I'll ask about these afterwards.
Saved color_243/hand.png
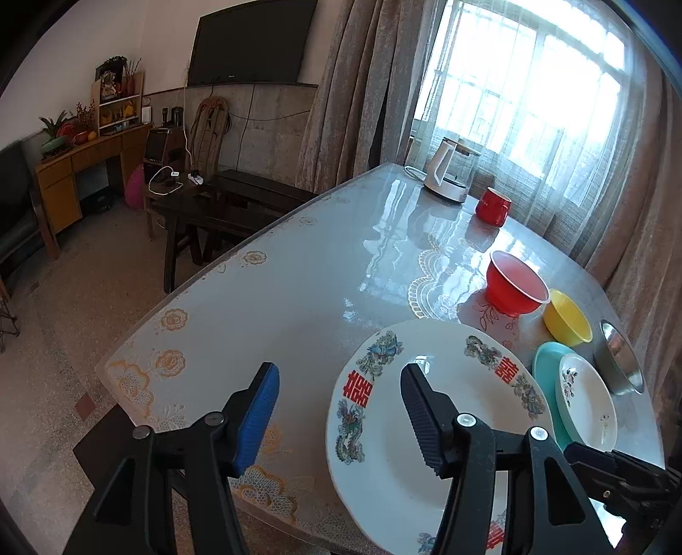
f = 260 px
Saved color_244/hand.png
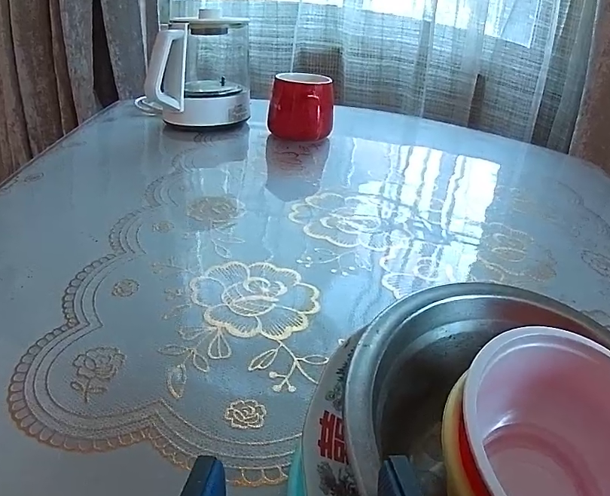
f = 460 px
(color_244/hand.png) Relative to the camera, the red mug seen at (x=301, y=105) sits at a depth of 59.6 cm.
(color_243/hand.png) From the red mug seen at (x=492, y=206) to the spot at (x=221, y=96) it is 169.6 cm.
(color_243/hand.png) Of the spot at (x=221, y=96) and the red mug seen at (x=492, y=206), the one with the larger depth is the spot at (x=221, y=96).
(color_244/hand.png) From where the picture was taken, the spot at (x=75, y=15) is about 84.9 cm away.
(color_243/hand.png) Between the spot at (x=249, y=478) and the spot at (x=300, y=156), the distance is 138.2 cm.
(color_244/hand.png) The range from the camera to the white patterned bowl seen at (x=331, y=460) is 14.1 cm.
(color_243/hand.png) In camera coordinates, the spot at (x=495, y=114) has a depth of 78.2 cm.
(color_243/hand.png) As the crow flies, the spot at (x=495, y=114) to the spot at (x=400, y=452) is 127.6 cm.
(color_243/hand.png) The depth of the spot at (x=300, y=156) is 121.2 cm.
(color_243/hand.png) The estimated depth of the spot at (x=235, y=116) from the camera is 124.9 cm.
